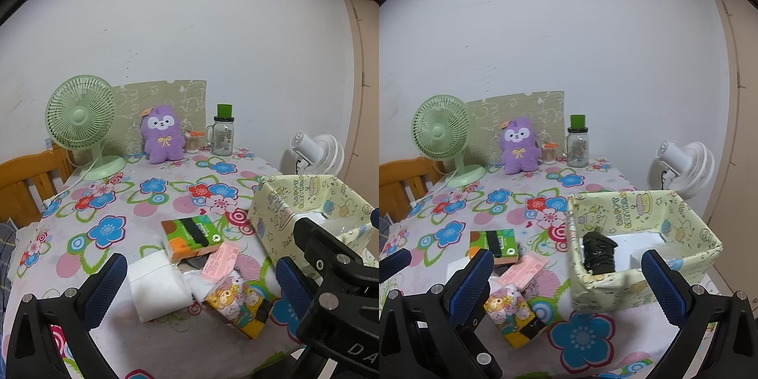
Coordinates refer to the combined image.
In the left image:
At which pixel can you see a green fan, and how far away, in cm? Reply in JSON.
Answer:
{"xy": [82, 122], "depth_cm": 38.7}

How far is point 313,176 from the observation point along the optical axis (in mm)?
281

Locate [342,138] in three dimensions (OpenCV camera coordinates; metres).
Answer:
(1.069, -0.396, 0.895)

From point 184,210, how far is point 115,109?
33.8cm

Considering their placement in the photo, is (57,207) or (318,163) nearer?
(57,207)

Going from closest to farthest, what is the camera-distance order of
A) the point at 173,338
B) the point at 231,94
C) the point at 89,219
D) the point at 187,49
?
the point at 173,338, the point at 89,219, the point at 187,49, the point at 231,94

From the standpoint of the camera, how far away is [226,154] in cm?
63.0

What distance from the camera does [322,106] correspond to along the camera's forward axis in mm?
756

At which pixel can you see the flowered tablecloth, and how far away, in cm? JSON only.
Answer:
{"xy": [116, 210], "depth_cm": 37.1}

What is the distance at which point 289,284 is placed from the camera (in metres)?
0.075

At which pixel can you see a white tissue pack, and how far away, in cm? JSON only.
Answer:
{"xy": [159, 287], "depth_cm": 19.3}

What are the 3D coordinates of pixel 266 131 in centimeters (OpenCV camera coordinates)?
(36.6, -28.7, 77.8)

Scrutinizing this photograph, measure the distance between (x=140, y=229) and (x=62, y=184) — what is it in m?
0.576

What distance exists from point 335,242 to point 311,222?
2.3cm

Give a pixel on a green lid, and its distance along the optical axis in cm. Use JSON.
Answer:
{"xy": [224, 111], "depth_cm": 56.3}

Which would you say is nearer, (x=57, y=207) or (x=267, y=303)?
(x=267, y=303)

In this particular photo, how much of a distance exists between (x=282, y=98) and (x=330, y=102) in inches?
16.47

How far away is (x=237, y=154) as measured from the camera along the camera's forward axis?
648 millimetres

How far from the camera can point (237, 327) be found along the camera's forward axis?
0.139 metres

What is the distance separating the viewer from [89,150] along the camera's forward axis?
633 millimetres

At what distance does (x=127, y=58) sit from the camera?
19.78 inches

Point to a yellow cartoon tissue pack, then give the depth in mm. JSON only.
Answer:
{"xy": [238, 301], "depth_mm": 157}

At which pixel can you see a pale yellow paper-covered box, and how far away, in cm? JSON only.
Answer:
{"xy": [274, 216], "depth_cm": 22.3}
